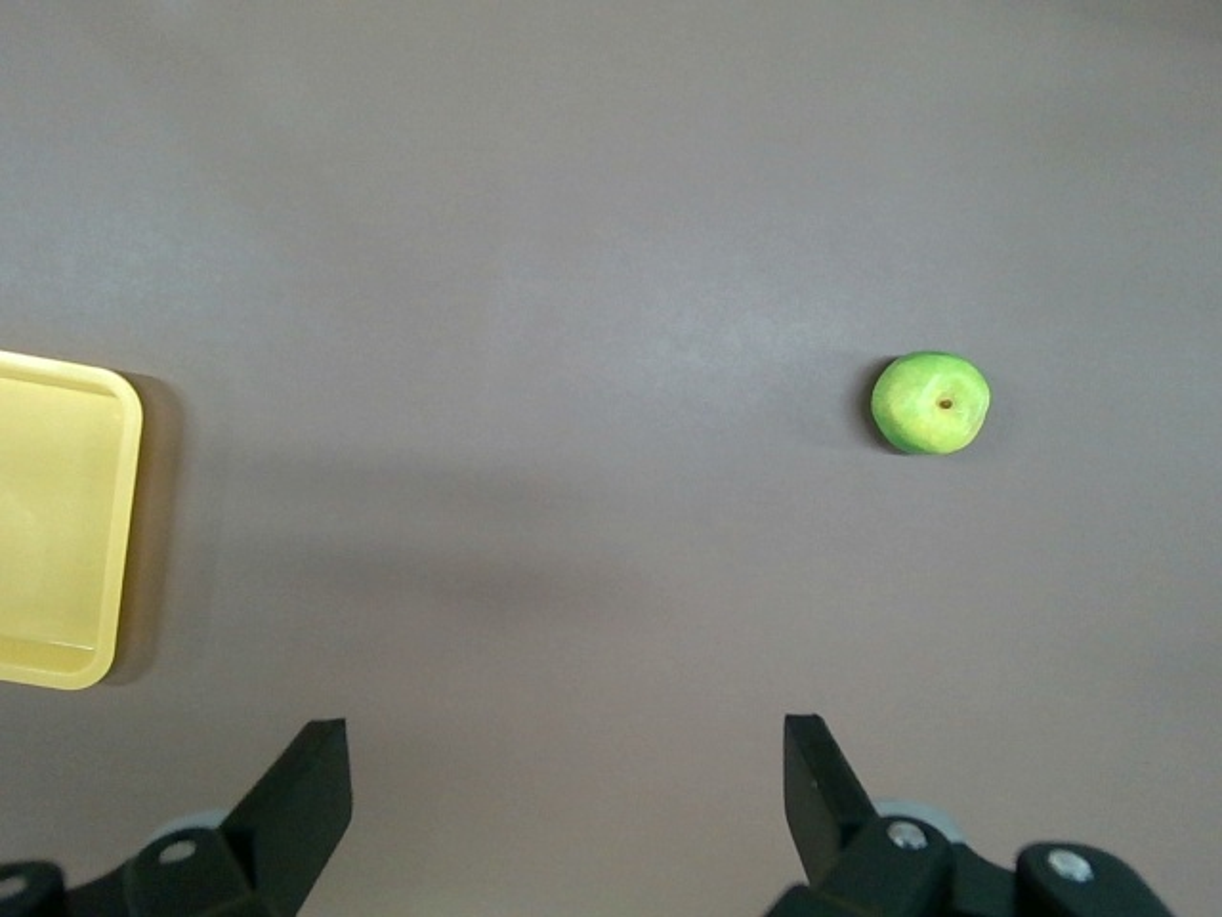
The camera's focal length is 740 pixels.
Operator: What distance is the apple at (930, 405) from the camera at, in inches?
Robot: 21.5 inches
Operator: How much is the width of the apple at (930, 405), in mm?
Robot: 86 millimetres
